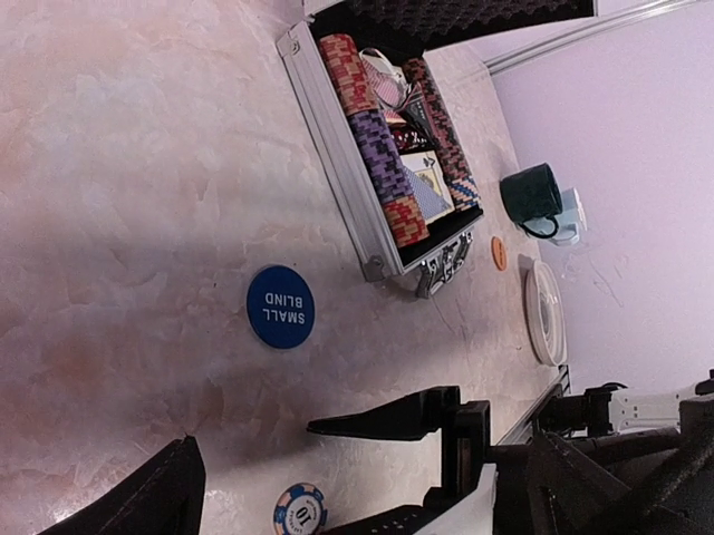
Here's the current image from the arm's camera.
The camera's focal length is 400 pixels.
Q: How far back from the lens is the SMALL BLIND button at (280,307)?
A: Roughly 8.9 inches
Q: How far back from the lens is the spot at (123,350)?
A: Roughly 6.0 inches
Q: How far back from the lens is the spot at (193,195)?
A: Roughly 7.8 inches
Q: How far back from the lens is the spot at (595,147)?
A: Roughly 28.5 inches
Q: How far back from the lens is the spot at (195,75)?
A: Roughly 8.3 inches
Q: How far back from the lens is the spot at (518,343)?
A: Roughly 21.1 inches
